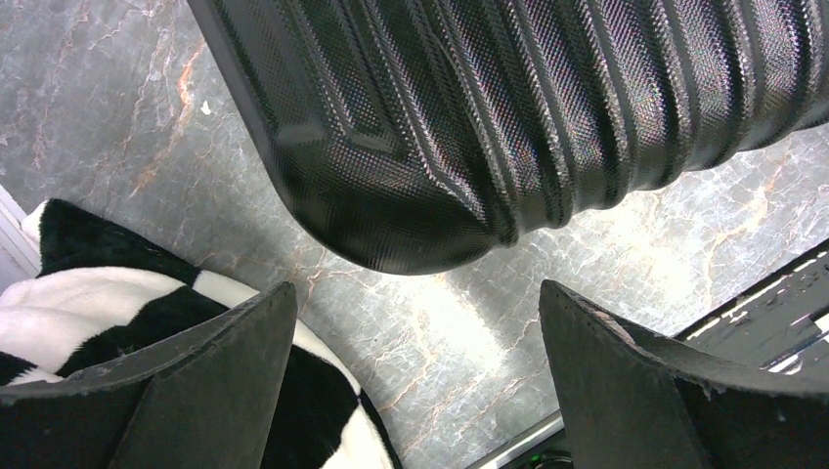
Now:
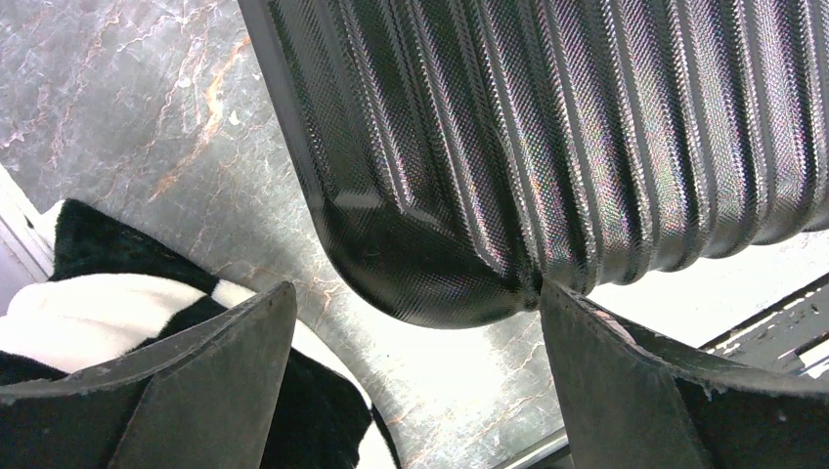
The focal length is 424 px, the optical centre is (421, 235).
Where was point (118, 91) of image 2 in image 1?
[92, 89]
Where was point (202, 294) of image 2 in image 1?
[181, 284]
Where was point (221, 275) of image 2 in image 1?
[204, 266]
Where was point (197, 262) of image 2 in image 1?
[181, 255]
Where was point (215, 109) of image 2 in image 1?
[187, 100]
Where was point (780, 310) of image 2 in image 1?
[790, 273]
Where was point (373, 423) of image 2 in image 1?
[361, 408]
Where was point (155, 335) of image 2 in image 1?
[125, 323]
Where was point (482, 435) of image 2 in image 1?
[478, 418]
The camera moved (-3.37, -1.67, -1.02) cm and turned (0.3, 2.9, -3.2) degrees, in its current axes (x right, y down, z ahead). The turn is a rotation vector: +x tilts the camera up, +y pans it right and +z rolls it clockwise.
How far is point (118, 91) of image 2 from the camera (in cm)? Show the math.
Same point in image 1: (92, 89)
Lens distortion: small
Without the rotation = (92, 89) rotated by (-0.3, -2.9, 3.2) degrees = (66, 66)
Disparity in x = 66 - 118 = -52 px
Pixels from centre = 66 - 421 = -355 px
Depth = (focal length * move right - pixels from centre * move ahead) / disparity = (424 * (-3.37) - (-355) * (-1.02)) / (-52) = (-1428.88 - 362.1) / (-52) = -1790.98 / (-52) = 34.4 cm
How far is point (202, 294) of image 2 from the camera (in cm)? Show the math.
Same point in image 1: (181, 284)
Lens distortion: small
Without the rotation = (181, 284) rotated by (-0.3, -2.9, 3.2) degrees = (149, 273)
Disparity in x = 149 - 202 = -53 px
Pixels from centre = 149 - 421 = -272 px
Depth = (focal length * move right - pixels from centre * move ahead) / disparity = (424 * (-3.37) - (-272) * (-1.02)) / (-53) = (-1428.88 - 277.44) / (-53) = -1706.32 / (-53) = 32.2 cm
